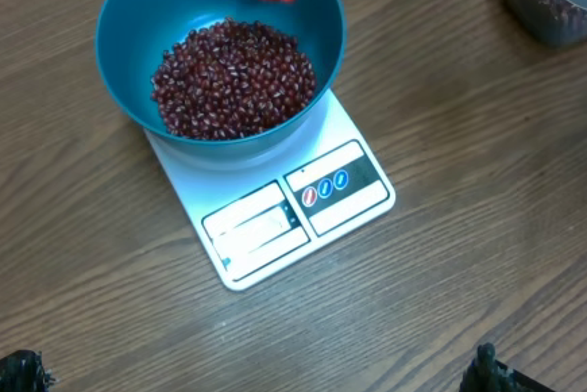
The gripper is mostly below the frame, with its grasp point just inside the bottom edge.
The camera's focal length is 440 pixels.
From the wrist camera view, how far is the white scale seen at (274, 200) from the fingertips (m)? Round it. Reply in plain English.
Right now, the white scale seen at (274, 200) is 0.25 metres from the gripper tips.
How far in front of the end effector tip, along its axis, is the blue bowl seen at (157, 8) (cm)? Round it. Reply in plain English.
Moving straight along its axis, the tool tip reaches the level of the blue bowl seen at (157, 8) after 30 centimetres.
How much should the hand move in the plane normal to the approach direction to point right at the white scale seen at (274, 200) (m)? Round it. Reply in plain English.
To center the white scale seen at (274, 200) on the tool axis, the gripper moves 0.01 metres to the right and 0.06 metres down.
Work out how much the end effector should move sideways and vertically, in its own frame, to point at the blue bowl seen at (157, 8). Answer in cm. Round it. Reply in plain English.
To center the blue bowl seen at (157, 8) on the tool axis, the gripper moves 8 centimetres to the left and 7 centimetres up.
